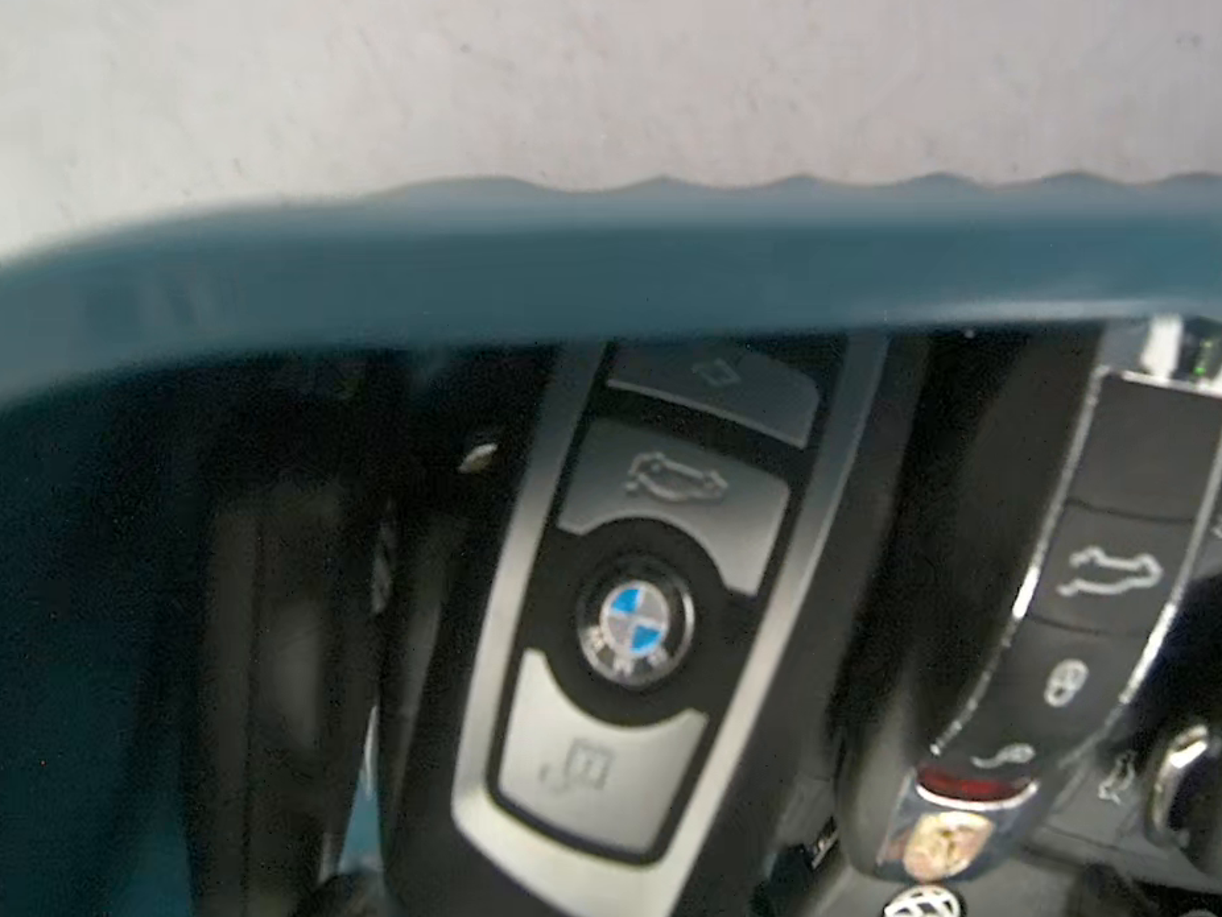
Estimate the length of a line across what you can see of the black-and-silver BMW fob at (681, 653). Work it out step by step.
Real size ≈ 3.5 cm
Edge pixels: (462, 580), (825, 701)
Size in the image = √((825 − 462)² + (701 − 580)²) = 383 px
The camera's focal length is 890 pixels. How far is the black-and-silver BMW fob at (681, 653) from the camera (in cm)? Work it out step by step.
Distance = focal length × real size ÷ size in the image = 890 × 3.5 ÷ 383 = 8.1 cm
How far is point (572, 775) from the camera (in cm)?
7.8
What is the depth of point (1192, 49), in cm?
10.4
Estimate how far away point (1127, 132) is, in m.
0.107
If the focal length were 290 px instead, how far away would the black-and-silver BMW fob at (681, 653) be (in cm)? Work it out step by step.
Distance = focal length × real size ÷ size in the image = 290 × 3.5 ÷ 383 = 2.7 cm
